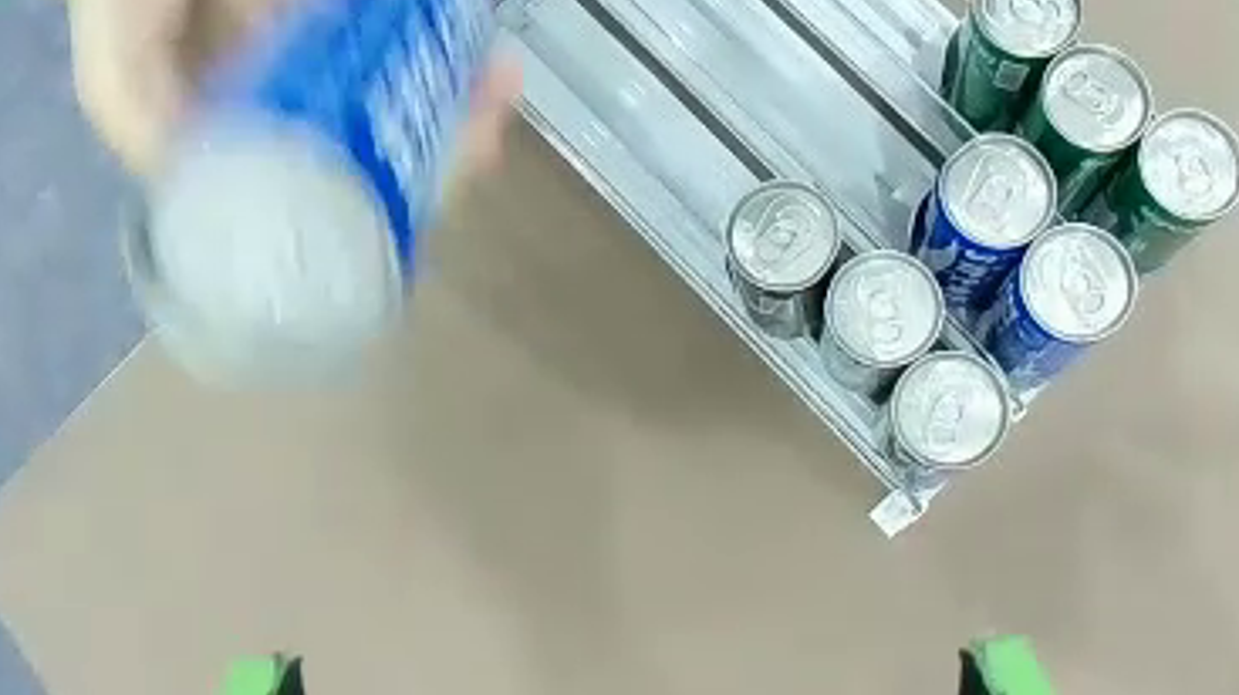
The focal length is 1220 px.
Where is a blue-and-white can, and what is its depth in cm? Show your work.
Position in the image: (1071, 291)
Opposite edges: (1020, 268), (1094, 342)
Size in pixels = sqrt((1094 - 1020)^2 + (342 - 268)^2) = 105 px
Real size ≈ 4.5 cm
Distance from the camera = focal length * real size / size in pixels = 1220 * 4.5 / 105 = 52.3 cm
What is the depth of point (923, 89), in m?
0.663
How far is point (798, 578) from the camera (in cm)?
62.4
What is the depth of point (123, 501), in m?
0.675
